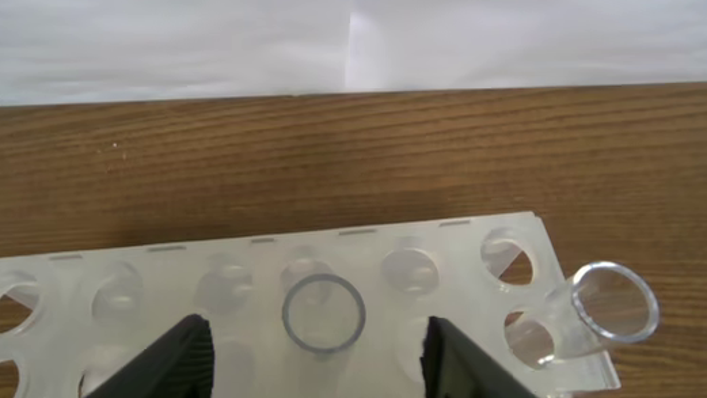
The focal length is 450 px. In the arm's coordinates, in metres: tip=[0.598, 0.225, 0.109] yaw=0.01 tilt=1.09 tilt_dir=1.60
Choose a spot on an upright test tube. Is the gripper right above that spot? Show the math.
Upright test tube: at (325, 314)
Where the gripper would land: (319, 377)
Error right in the picture: about 0.001 m
Error up in the picture: about 0.018 m
Picture right, in the arm's axes = (cos(yaw), sin(yaw)) = (cos(0.01), sin(0.01)) = (1.000, 0.010)
Picture up, in the arm's axes = (-sin(yaw), cos(yaw)) = (-0.010, 1.000)
Move = error right * picture right + error up * picture up = 0.001 * (1.000, 0.010) + 0.018 * (-0.010, 1.000) = (0.001, 0.018) m
Goal = tip + move = (0.598, 0.225) + (0.001, 0.018) = (0.599, 0.243) m
Length of the move = sqrt(0.001^2 + 0.018^2) = 0.018 m
Lined up (within 0.02 m)? 0.018 < 0.02, so yes
